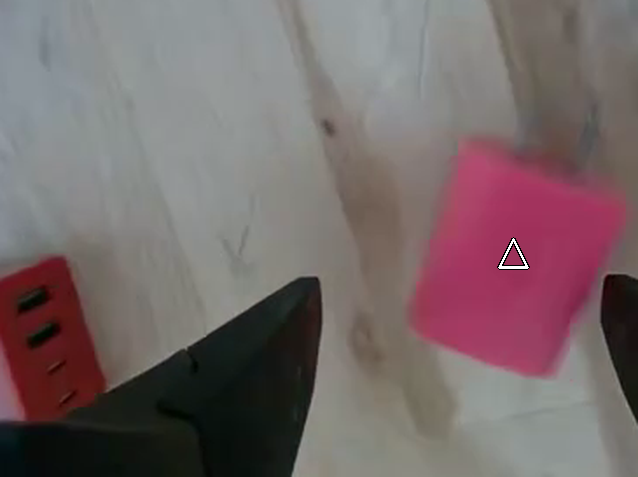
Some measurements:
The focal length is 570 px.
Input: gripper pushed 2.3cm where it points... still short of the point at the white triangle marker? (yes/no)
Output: No
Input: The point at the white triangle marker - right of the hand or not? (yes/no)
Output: Yes
